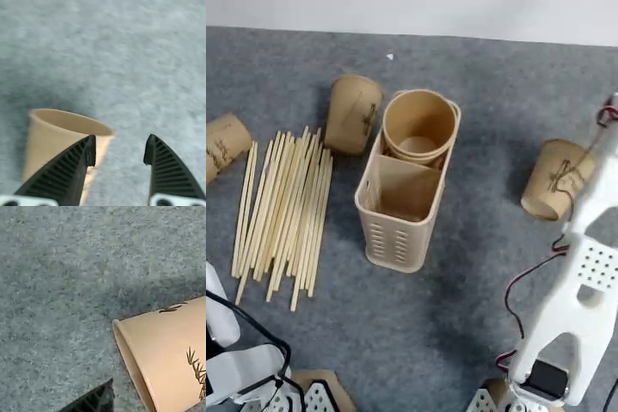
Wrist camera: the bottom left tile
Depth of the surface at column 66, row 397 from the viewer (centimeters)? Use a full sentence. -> In this image, the depth of the surface at column 66, row 397 is roughly 27.6 centimeters.
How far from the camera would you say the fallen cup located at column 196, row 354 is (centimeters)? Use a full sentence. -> Relative to the camera, the fallen cup located at column 196, row 354 sits at a depth of 20.9 centimeters.
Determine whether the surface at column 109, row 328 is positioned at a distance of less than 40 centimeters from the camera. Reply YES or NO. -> YES
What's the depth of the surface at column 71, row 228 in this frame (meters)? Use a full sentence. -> The surface at column 71, row 228 sits 0.333 meters from the camera.
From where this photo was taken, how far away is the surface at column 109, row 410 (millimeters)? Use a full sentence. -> In this image, the depth of the surface at column 109, row 410 is roughly 122 millimeters.
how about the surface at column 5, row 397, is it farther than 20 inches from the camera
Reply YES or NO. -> NO
